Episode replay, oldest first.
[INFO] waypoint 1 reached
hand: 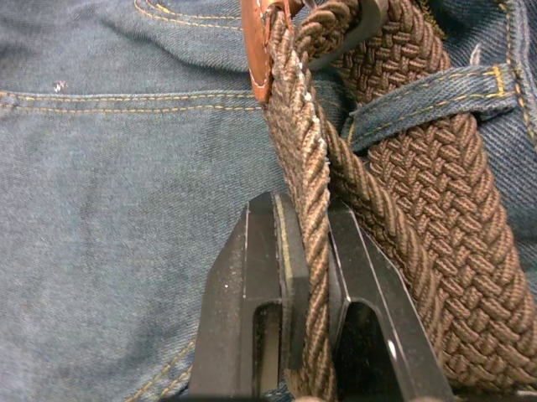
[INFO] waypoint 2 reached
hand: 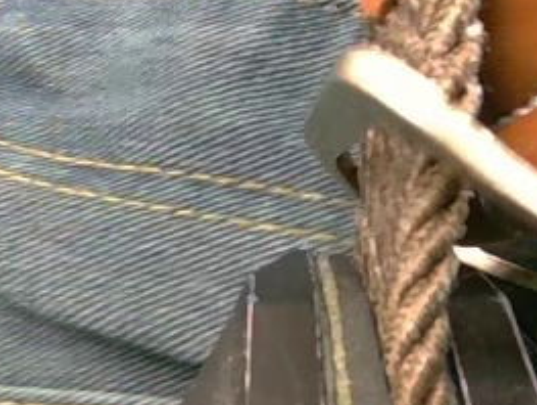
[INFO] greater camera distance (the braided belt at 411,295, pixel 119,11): Pixel 119,11.
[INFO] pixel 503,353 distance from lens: 67 mm.
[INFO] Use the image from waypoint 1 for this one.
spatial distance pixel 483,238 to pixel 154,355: 114 mm.
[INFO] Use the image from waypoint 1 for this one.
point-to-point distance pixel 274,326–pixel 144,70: 148 mm.
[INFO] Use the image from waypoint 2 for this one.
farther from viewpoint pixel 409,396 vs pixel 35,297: Pixel 35,297.
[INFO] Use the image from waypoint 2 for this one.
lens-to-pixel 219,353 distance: 69 mm.
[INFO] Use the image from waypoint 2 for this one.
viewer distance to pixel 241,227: 114 mm.
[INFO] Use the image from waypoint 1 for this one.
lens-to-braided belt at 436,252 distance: 81 mm.
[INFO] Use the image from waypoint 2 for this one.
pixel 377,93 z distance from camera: 67 mm.
